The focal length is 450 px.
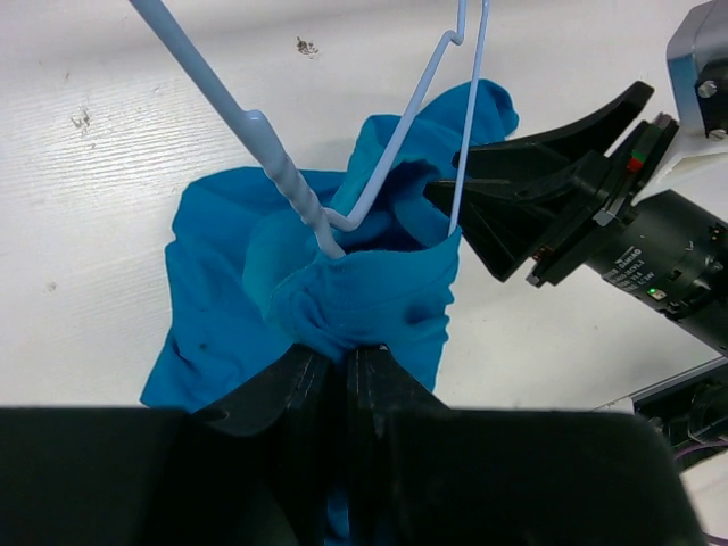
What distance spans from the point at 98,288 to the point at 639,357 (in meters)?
0.579

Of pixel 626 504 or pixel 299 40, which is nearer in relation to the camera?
pixel 626 504

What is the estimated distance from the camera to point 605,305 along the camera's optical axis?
502 millimetres

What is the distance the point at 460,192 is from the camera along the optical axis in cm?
26.4

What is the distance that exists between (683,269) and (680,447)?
44.9 cm

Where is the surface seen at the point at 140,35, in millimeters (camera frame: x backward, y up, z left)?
(-363, 201, 181)

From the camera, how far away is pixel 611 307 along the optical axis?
50.5 cm

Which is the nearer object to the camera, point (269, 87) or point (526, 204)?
point (526, 204)

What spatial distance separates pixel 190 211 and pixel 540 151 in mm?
264

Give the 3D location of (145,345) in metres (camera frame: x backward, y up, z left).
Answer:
(-0.385, -0.057, 0.186)

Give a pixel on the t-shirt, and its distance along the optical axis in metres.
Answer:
[216, 296], 0.378 metres

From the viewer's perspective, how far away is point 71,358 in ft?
1.217

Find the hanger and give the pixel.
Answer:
(273, 159)

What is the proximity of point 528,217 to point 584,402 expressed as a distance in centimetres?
35.8

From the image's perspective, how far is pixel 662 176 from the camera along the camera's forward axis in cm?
19.5

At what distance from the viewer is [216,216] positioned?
36.8 cm

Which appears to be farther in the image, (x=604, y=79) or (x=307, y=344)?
(x=604, y=79)

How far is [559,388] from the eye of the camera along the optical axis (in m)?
0.496

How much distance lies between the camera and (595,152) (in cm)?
20.4
